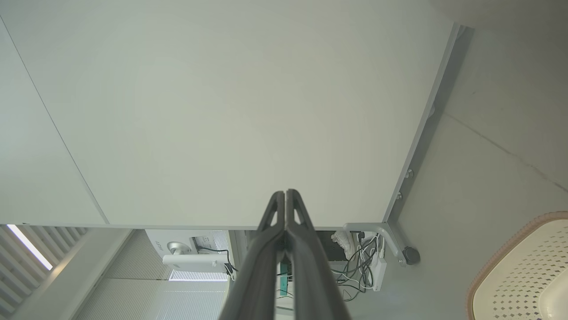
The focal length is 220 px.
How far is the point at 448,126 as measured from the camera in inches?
26.88

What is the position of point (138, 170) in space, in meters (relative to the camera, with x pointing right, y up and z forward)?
(-0.526, 0.027, 0.775)

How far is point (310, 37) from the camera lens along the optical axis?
1.871ft

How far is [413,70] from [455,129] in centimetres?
22.3

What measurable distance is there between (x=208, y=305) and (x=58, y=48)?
2.93 m

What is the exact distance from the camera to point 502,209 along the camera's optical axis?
50.3 cm

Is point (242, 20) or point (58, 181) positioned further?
point (58, 181)

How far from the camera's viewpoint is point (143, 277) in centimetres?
278.8

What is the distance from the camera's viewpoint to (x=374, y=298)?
1.19 metres

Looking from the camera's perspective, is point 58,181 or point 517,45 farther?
point 58,181

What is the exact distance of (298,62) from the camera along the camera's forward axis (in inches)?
23.72

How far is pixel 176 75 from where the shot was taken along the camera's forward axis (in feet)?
2.00

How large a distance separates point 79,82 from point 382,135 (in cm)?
94.1

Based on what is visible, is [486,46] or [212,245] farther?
[212,245]

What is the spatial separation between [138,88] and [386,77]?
0.72m

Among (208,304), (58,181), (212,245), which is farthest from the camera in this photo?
(208,304)

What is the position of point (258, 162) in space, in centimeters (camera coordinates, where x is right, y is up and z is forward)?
(-9.4, 5.6, 77.2)

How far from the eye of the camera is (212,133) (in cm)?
70.9

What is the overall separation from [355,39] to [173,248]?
4.614ft

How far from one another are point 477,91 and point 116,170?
1169 mm

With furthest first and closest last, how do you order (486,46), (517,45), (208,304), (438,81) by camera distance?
(208,304)
(438,81)
(486,46)
(517,45)

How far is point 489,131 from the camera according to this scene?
542mm

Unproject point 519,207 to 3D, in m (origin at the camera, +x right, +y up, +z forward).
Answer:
(0.527, -0.066, 0.463)
